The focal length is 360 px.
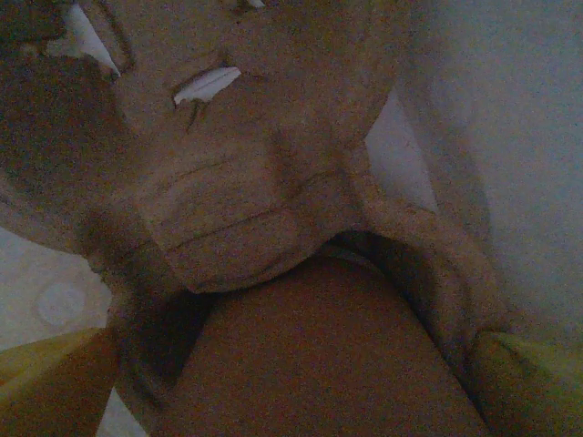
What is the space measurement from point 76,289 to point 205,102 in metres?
0.092

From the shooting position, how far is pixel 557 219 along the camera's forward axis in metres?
0.118

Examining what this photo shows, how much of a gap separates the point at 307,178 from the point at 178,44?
58mm

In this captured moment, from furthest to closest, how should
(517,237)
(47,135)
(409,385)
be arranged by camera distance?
(517,237) → (47,135) → (409,385)

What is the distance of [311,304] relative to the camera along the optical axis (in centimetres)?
8.2

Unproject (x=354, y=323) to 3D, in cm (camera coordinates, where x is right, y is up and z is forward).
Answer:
(1.4, -2.3, 7.8)

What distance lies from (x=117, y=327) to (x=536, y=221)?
13.5 cm

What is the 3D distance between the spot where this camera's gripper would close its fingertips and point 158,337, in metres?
0.042

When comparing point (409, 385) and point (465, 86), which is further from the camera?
point (465, 86)

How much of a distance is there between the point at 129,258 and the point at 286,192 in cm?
4.9

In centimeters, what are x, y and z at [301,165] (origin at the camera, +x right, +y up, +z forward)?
(0.3, 1.3, 8.4)

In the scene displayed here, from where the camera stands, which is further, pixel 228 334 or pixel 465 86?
pixel 465 86

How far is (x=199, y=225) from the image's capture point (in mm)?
84

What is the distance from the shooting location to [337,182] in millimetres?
86

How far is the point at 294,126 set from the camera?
3.20 inches

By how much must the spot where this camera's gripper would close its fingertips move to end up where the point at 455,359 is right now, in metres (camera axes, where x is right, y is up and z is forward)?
(0.044, -0.005, 0.003)

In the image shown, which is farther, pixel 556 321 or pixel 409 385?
pixel 556 321

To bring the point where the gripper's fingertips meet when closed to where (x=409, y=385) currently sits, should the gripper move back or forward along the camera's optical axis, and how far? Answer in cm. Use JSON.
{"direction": "back", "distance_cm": 2.7}

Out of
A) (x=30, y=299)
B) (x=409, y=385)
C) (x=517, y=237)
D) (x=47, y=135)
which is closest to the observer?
(x=409, y=385)

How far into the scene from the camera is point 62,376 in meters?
0.073

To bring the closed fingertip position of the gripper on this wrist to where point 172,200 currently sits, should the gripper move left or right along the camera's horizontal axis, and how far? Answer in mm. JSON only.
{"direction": "left", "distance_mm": 28}

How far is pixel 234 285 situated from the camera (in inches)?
3.60

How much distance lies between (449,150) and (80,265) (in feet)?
0.448

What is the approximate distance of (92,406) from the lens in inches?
3.31

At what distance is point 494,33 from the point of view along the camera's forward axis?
0.322ft

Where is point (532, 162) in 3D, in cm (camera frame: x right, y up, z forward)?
(7.6, 1.8, 11.1)

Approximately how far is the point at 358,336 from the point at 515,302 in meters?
0.089
